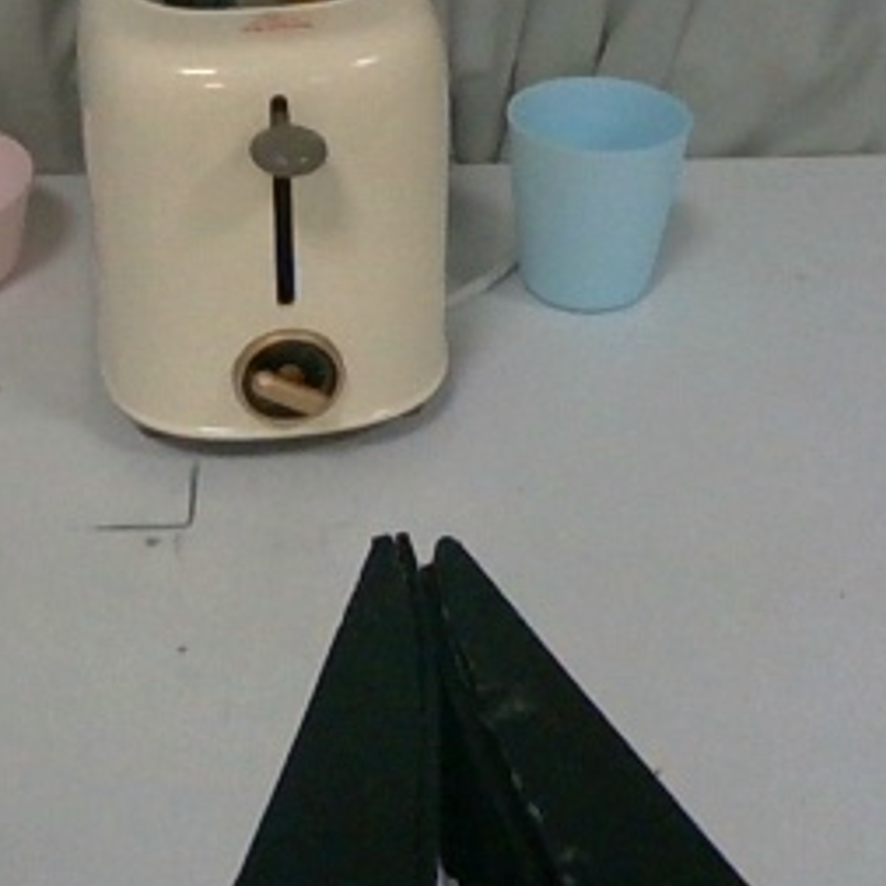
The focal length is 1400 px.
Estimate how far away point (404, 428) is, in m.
0.539
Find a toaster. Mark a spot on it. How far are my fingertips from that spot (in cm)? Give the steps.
Where the fingertips would meet: at (356, 565), depth ≈ 10.0 cm
Toaster: at (264, 138), depth ≈ 44.8 cm
Forward = object depth - fingertip depth = 44.8 - 10.0 = 34.8 cm
Right of the fingertips ≈ -0.2 cm
Down from the fingertips ≈ -5.9 cm
Straight-line distance = sqrt(forward^2 + right^2 + down^2) = sqrt(34.8^2 + (-0.2)^2 + (-5.9)^2) = 35.3 cm
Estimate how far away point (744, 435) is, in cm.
53.4
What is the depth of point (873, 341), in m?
0.585
